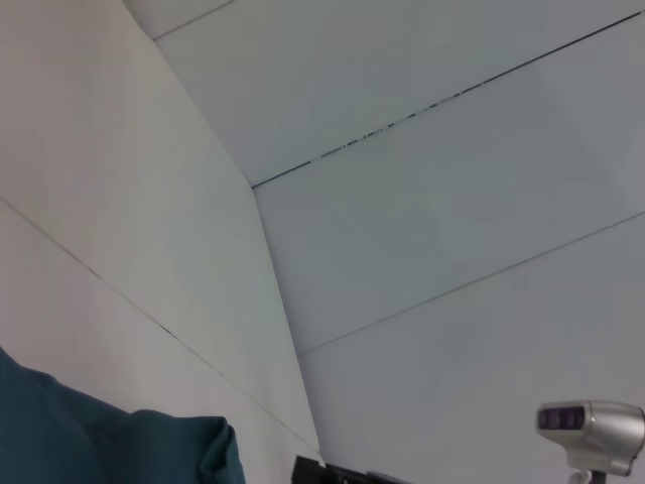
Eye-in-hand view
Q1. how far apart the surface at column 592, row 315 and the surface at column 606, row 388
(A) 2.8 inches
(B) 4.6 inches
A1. (B)

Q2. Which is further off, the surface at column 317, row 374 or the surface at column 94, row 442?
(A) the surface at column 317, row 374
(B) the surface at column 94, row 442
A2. (A)

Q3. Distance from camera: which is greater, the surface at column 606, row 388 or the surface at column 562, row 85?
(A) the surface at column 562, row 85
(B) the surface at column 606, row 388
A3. (A)

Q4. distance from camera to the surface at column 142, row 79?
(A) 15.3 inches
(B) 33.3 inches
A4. (B)

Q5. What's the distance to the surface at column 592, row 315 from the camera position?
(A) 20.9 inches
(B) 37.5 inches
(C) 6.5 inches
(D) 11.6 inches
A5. (B)

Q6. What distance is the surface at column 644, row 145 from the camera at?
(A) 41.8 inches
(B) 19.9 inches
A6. (A)

